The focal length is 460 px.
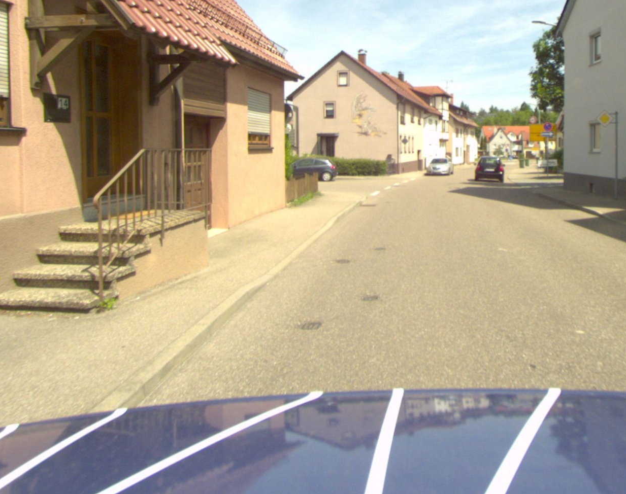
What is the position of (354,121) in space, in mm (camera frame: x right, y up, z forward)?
(3360, 9702, 35141)

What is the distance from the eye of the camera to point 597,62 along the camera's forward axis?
14.3 metres

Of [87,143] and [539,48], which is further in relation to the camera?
[539,48]

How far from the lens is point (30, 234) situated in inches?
207

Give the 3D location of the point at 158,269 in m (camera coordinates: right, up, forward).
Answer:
(-1.64, -0.20, 5.69)

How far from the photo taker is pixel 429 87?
177 feet

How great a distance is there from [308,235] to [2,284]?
545 centimetres

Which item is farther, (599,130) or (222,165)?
(599,130)

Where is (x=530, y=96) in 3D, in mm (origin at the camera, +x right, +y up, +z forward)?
(11142, 7514, 21180)

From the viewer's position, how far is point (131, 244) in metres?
5.18

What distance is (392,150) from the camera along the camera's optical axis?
33.6 m

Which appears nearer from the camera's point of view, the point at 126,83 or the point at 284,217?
the point at 126,83

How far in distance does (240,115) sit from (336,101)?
27349 mm

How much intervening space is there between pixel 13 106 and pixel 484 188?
21.4 m

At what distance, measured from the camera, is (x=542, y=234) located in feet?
30.8

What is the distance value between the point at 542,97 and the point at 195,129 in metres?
17.1

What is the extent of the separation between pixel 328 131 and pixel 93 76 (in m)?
30.9

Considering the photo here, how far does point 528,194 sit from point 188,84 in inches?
649

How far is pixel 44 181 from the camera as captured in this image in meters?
5.34

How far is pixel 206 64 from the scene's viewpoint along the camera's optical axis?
576 centimetres

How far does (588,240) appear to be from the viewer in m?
8.70

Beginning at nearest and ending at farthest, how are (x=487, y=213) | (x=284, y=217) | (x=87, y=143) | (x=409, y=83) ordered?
1. (x=87, y=143)
2. (x=284, y=217)
3. (x=487, y=213)
4. (x=409, y=83)

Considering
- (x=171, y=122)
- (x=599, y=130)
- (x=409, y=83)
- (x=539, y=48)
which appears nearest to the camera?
(x=171, y=122)
